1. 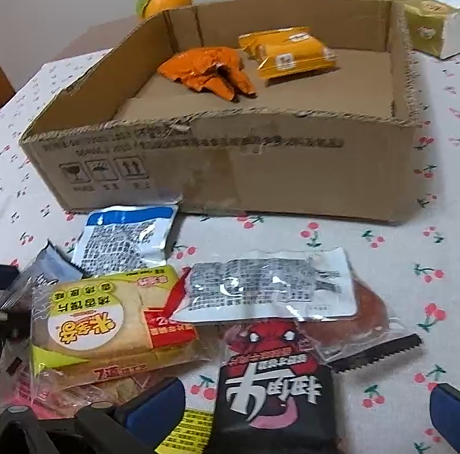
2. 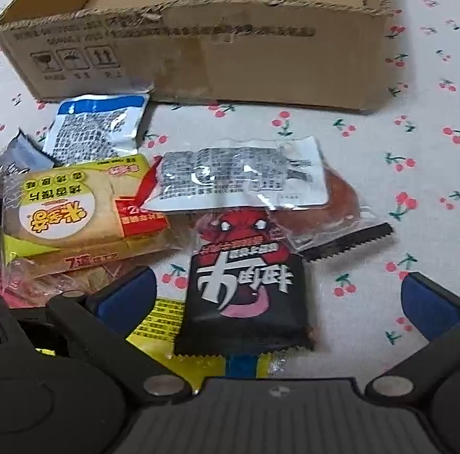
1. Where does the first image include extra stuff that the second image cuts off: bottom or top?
top
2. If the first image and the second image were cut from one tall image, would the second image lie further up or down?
down
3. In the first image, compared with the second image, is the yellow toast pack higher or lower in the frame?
lower
